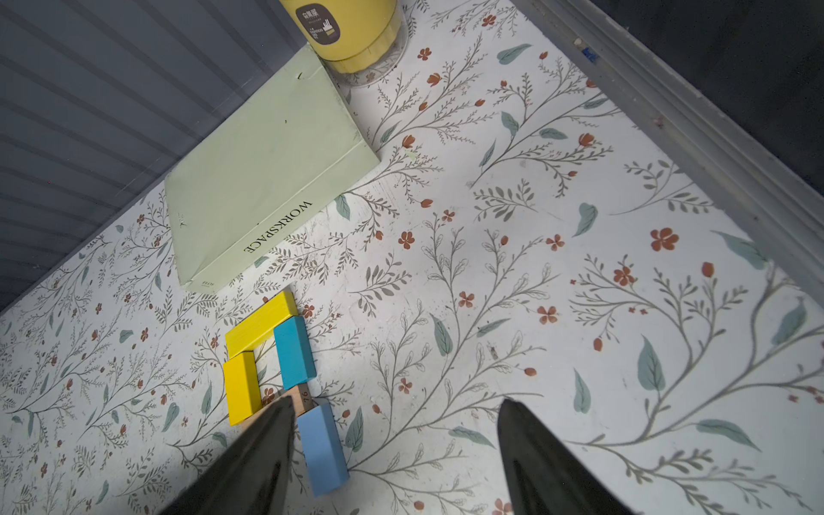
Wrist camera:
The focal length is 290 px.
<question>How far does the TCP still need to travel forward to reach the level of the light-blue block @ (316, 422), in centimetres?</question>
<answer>10.5cm.</answer>
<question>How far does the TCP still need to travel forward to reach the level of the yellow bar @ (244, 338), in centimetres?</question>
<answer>18.0cm.</answer>
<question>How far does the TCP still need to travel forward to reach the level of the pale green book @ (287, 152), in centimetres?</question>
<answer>27.7cm.</answer>
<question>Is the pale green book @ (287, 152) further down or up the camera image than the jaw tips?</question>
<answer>Up.</answer>
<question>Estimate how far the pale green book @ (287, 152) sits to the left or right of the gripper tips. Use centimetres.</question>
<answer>Left: 13.0cm.</answer>
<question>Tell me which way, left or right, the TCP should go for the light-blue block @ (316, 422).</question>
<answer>Left.</answer>
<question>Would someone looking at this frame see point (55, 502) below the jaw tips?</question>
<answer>Yes.</answer>
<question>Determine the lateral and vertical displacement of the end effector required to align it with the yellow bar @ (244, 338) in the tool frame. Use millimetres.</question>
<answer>Left: 172mm, then down: 132mm.</answer>
